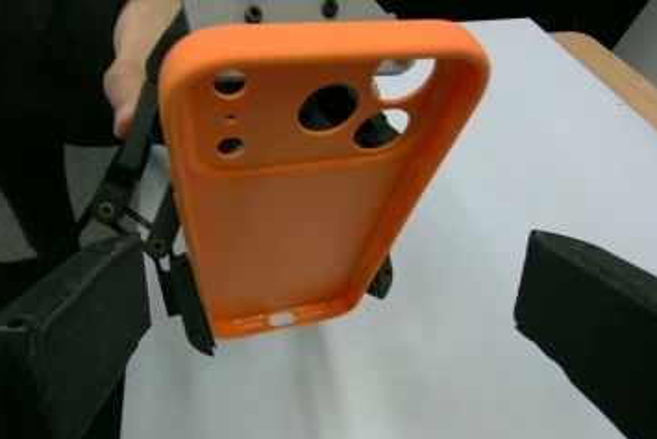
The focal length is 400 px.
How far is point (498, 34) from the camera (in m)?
0.520
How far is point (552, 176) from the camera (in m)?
0.356
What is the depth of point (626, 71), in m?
0.510
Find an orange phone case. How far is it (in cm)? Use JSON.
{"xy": [297, 199], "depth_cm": 12.6}
